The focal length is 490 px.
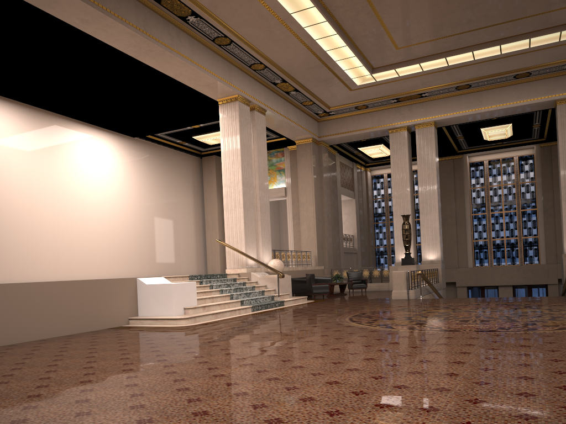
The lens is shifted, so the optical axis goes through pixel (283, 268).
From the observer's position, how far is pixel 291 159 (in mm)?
21108

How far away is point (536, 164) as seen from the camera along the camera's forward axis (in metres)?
23.0

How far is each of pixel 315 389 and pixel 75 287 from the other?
6446 mm

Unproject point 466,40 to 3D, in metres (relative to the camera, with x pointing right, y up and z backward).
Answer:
(5.35, 6.64, -14.18)

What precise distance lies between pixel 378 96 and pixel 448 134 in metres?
4.58

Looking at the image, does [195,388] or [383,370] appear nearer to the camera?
[195,388]

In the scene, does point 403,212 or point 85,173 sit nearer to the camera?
point 85,173

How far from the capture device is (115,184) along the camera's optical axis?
17702 mm

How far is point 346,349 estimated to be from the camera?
18.8 ft

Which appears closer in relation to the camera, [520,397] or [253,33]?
[520,397]

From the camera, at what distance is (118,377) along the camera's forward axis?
4716 millimetres

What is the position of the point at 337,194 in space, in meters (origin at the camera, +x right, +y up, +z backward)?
(2.50, 3.39, -22.37)

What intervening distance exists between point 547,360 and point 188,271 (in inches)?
712

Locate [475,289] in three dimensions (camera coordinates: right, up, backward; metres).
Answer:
(9.60, -1.06, -24.33)

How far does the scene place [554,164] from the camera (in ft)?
74.0

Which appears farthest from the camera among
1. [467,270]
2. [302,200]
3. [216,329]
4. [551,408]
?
[467,270]

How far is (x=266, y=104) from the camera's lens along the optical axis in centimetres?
1620

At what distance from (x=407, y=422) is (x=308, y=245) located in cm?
1719

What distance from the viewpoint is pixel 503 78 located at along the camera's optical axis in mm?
16721

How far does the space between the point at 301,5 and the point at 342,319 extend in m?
7.73

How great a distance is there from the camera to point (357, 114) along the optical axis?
19.6m

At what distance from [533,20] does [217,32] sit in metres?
8.53

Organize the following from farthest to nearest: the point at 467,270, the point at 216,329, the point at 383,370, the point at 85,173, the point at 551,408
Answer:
1. the point at 467,270
2. the point at 85,173
3. the point at 216,329
4. the point at 383,370
5. the point at 551,408
